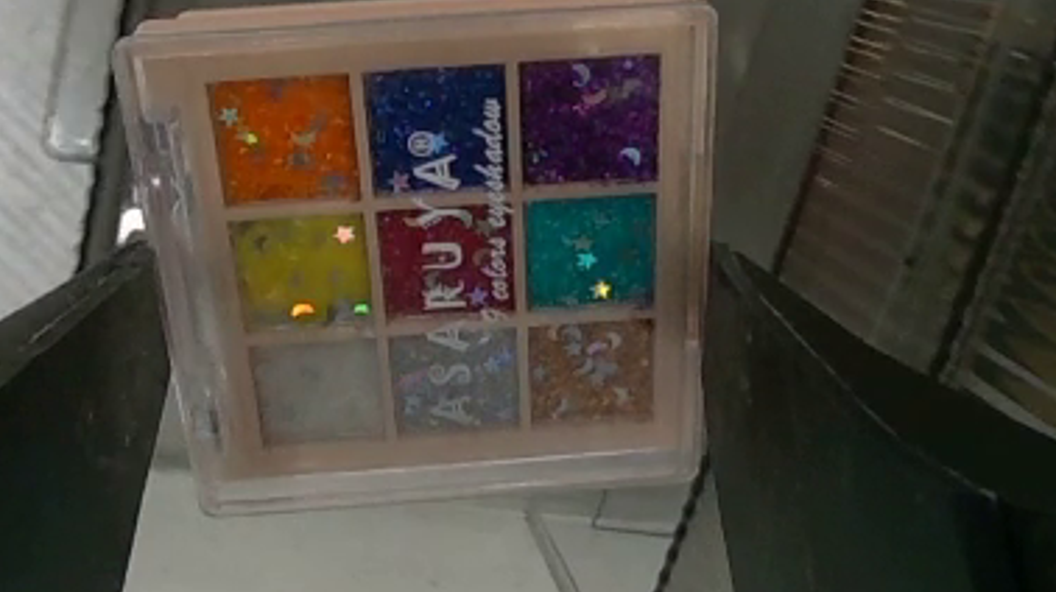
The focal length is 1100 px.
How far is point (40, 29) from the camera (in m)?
0.220
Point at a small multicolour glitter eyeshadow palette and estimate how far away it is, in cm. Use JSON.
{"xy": [423, 213], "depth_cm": 13.6}
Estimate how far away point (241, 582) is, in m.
0.260
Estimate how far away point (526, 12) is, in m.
0.128
